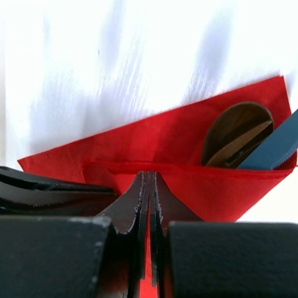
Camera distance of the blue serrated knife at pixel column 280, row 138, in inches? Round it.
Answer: Its depth is about 5 in.
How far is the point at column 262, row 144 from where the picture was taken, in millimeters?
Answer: 130 mm.
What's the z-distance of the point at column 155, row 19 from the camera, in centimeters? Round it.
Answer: The camera is 15 cm from the point at column 155, row 19.
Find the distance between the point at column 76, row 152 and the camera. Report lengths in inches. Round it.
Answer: The point at column 76, row 152 sits about 7 in away.
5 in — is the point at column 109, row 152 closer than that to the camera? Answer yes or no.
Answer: no
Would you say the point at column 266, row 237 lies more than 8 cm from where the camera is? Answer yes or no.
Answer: no
